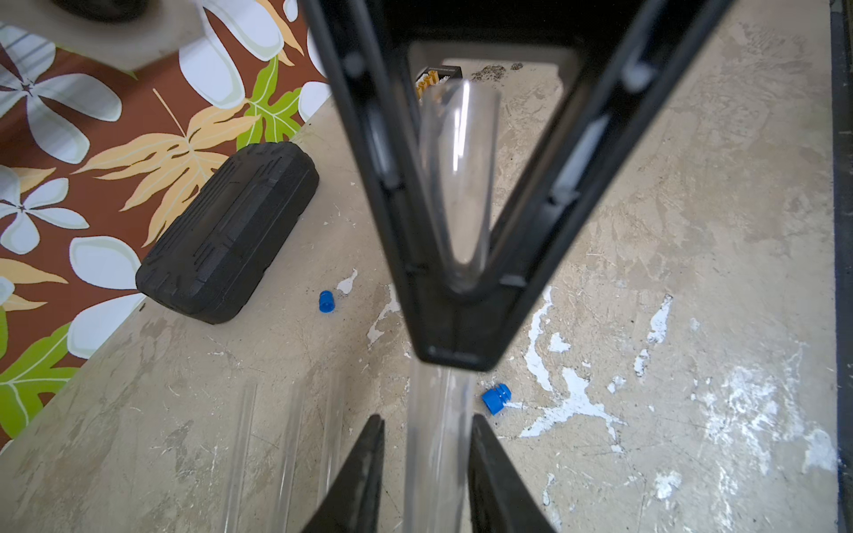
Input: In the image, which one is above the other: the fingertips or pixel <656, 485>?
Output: The fingertips
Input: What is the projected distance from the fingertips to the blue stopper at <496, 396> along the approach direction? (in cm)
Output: 9.8 cm
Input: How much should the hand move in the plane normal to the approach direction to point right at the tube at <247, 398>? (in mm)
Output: 182 mm left, 166 mm down
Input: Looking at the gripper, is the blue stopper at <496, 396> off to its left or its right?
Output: Right
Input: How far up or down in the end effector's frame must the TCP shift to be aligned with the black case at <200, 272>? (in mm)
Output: 70 mm down
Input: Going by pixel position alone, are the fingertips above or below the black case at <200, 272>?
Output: Below
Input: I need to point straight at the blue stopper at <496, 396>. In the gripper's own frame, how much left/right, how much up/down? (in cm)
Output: 5.4 cm right, 10.0 cm down
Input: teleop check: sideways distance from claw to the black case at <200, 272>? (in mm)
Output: 248 mm left
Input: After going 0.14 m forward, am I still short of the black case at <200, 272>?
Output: Yes
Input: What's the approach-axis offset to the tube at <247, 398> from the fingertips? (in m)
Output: 0.153 m
